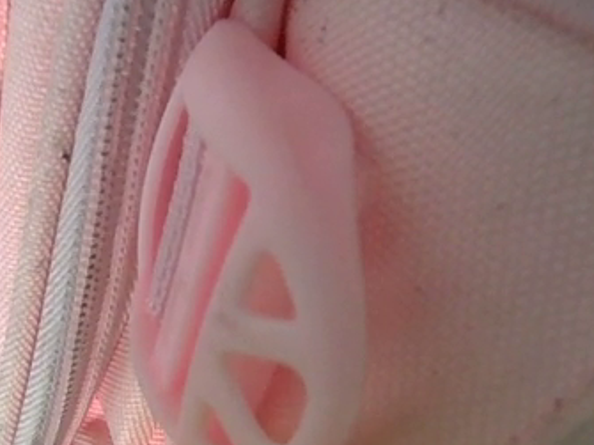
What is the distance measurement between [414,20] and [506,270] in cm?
2.5

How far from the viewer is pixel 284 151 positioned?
0.068 meters

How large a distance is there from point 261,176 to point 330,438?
0.087 feet

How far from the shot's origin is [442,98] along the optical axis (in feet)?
0.223

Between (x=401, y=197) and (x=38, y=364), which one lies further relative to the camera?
(x=38, y=364)

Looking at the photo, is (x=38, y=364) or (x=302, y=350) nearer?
(x=302, y=350)

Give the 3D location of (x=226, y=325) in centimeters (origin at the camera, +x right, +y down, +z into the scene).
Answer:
(-0.7, 1.0, 7.0)

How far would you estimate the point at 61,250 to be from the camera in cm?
8.8

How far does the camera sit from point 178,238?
7.4cm

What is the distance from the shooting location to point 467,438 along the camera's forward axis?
0.073 metres

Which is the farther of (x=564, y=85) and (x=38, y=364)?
(x=38, y=364)

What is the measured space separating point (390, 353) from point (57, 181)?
0.147 ft

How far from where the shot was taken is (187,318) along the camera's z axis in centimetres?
7.4

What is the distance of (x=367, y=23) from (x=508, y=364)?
0.119 feet

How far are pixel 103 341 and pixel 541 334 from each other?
0.059m

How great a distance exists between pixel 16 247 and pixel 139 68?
31 mm

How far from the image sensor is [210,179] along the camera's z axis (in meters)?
0.071

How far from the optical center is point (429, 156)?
70 mm

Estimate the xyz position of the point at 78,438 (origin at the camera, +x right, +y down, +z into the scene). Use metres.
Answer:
(-0.036, 0.036, 0.110)

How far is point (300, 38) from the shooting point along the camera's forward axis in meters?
0.075

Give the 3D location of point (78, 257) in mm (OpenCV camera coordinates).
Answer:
(-28, 5, 88)
